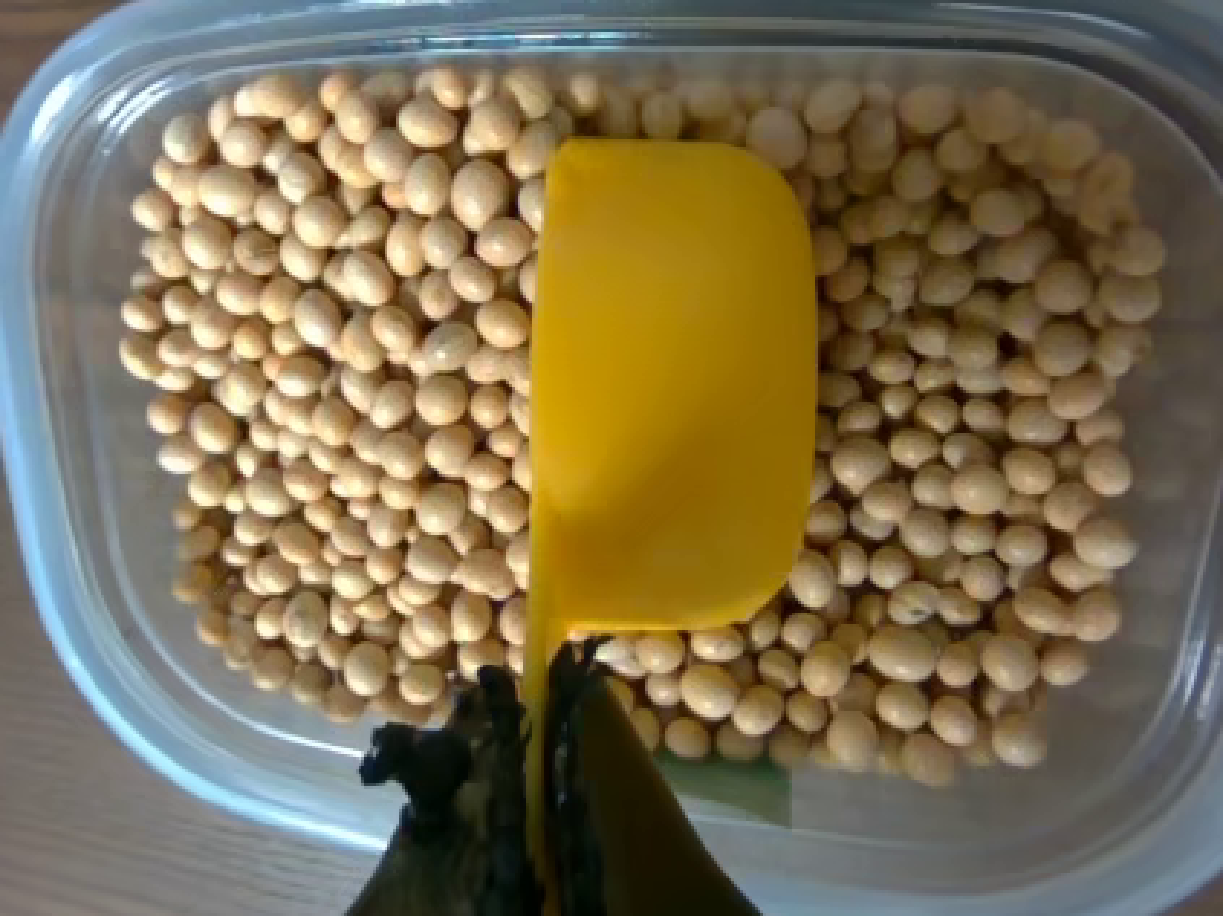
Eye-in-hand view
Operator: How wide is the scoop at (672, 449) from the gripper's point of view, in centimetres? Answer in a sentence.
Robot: The scoop at (672, 449) is approximately 3.2 cm in width.
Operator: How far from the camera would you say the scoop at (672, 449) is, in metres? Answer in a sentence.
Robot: The distance from the camera to the scoop at (672, 449) is 0.100 m.
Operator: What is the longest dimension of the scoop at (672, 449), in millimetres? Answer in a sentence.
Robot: End to end, the scoop at (672, 449) spans about 55 mm.
